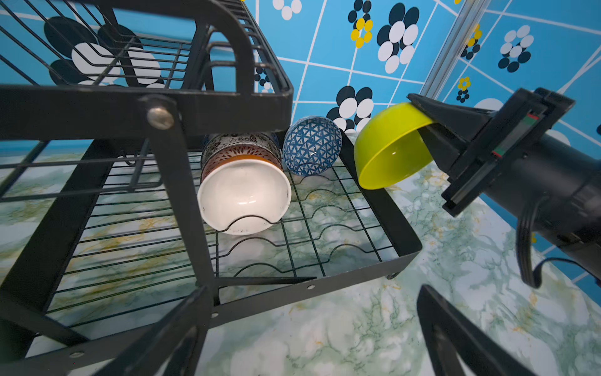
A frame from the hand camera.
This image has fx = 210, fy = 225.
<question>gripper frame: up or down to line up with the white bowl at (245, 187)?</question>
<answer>down</answer>
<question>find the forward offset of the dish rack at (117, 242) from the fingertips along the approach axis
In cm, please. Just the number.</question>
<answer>14.9</answer>
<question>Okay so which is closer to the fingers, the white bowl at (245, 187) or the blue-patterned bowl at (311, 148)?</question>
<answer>white bowl</answer>
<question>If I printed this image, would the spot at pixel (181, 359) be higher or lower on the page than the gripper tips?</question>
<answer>lower</answer>
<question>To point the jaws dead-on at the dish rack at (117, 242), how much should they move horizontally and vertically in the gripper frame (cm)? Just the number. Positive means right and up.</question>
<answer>[-25.4, -10.8]</answer>
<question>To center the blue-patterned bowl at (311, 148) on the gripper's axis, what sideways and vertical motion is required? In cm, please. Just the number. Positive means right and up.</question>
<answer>[0.4, -5.4]</answer>
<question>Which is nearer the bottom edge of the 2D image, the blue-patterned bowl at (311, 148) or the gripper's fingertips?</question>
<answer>the gripper's fingertips</answer>
